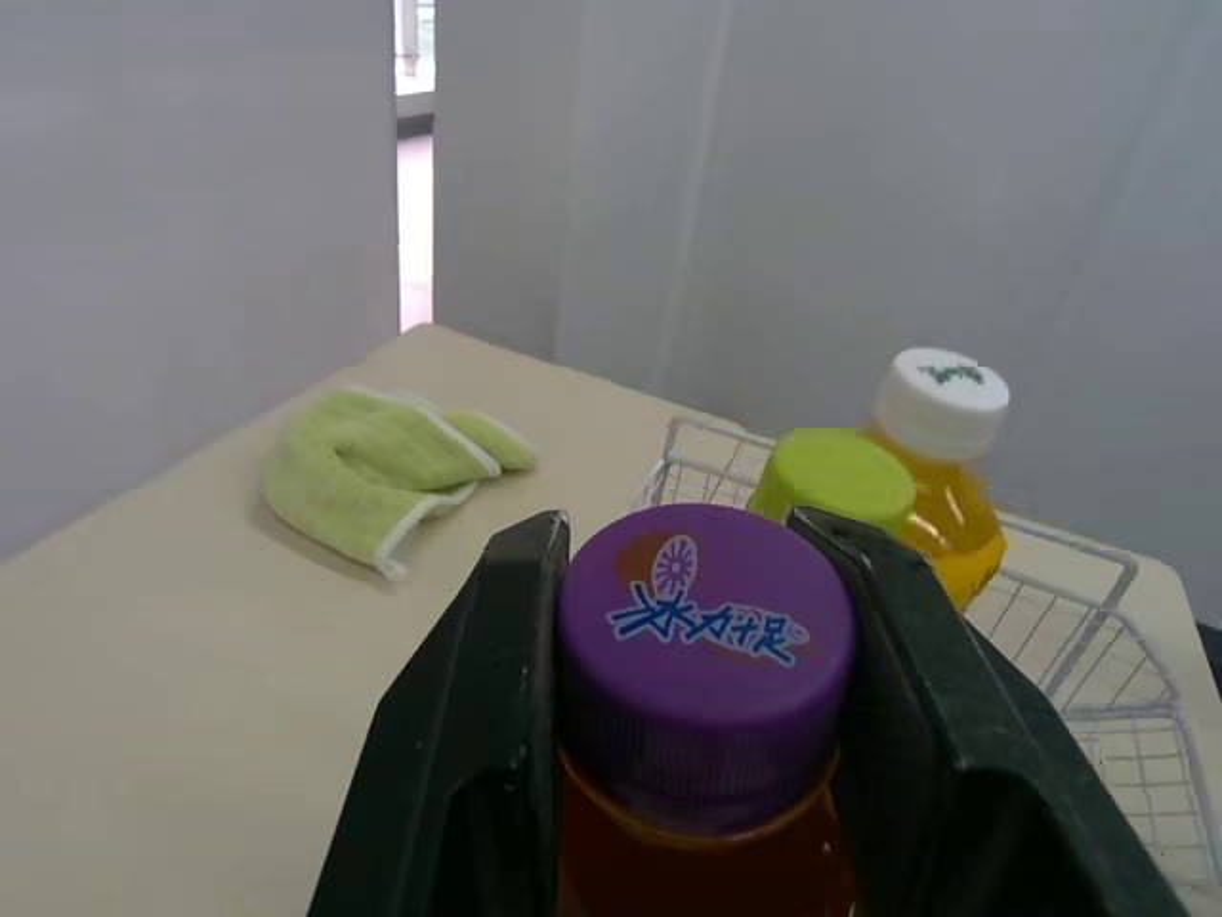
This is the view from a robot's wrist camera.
Estimate how far from the lens the green cloth at (371, 463) is. Use a full sentence. The green cloth at (371, 463) appears at a camera distance of 21.3 in.
What does the purple-cap bottle measure across? Use a full sentence. The real-world width of the purple-cap bottle is close to 1.1 in.
How far back from the lens is the purple-cap bottle? Use a full sentence. The purple-cap bottle appears at a camera distance of 2.9 in.
